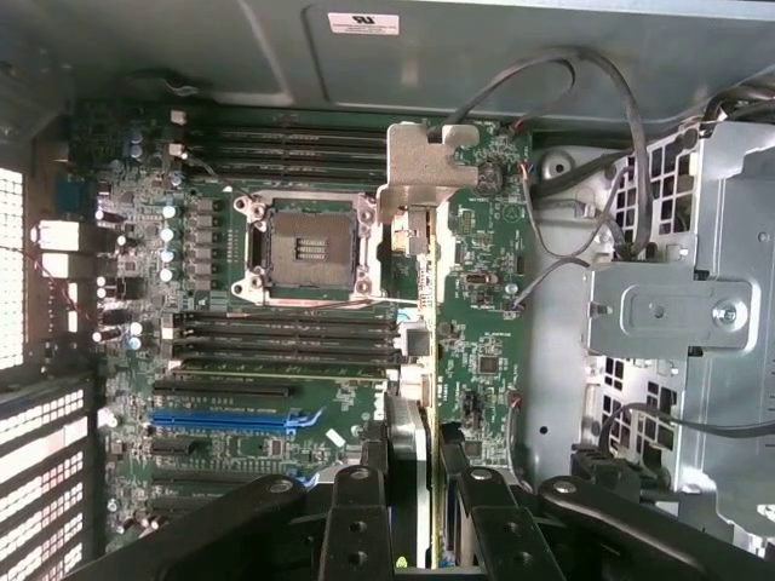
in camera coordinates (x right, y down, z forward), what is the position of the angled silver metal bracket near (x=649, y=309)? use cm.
[13.4, 0.6, 24.2]

